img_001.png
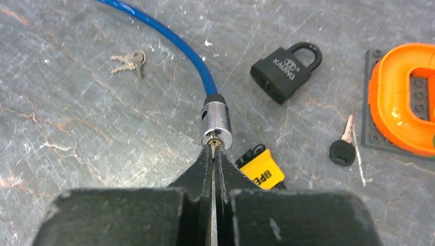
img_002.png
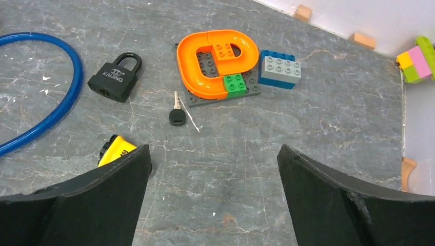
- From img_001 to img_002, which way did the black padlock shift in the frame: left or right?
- left
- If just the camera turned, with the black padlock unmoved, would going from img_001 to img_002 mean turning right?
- yes
